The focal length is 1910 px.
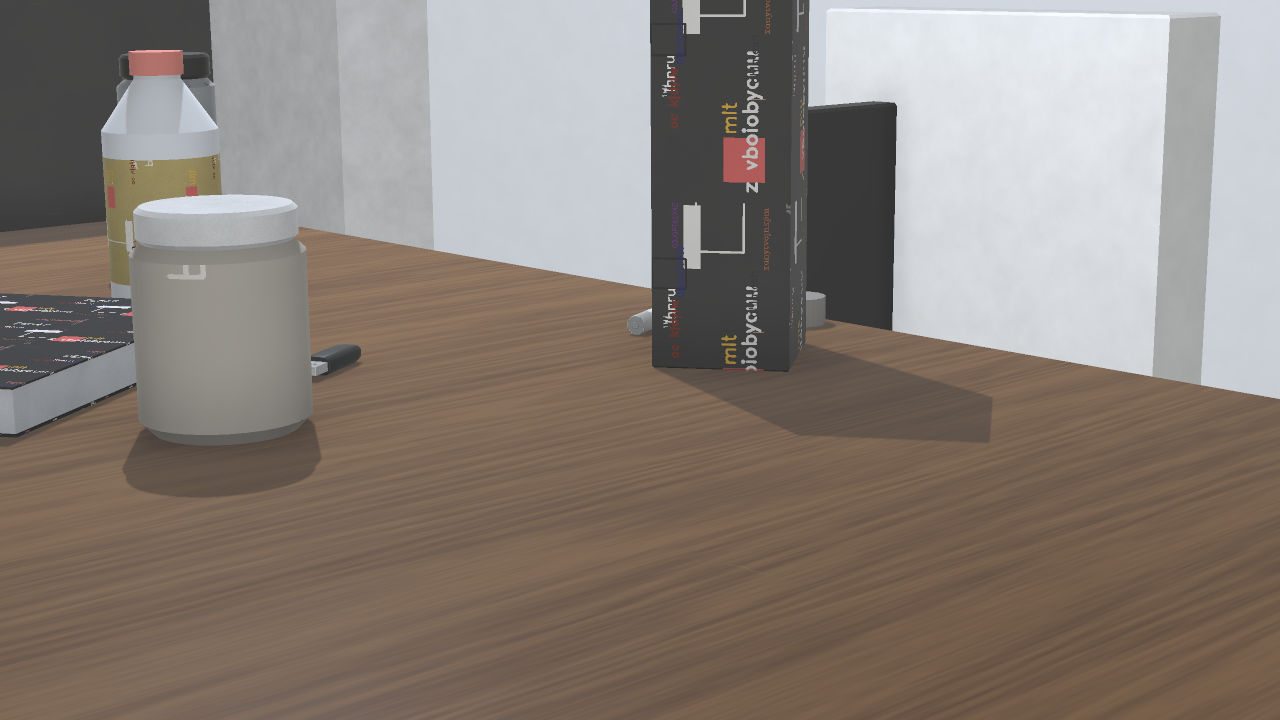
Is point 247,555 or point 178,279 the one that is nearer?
point 247,555

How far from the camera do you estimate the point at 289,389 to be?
0.795m

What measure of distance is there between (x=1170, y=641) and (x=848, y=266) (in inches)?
76.74

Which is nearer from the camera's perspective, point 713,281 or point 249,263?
point 249,263

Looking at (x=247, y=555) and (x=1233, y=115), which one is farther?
(x=1233, y=115)

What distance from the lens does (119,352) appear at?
2.907 ft

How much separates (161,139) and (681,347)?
13.39 inches

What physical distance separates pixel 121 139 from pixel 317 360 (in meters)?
0.238

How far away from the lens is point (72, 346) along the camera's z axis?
0.883 m

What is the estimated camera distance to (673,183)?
2.988 ft

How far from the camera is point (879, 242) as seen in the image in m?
2.527

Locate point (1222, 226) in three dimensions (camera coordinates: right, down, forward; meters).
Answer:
(1.262, -0.289, 4.145)

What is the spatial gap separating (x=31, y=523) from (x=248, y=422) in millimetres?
122

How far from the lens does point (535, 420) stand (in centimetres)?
82.7

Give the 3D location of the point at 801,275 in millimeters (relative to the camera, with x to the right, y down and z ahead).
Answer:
(81, -42, 957)

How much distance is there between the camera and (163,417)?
2.577 ft

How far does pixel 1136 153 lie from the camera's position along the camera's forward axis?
2.255 meters
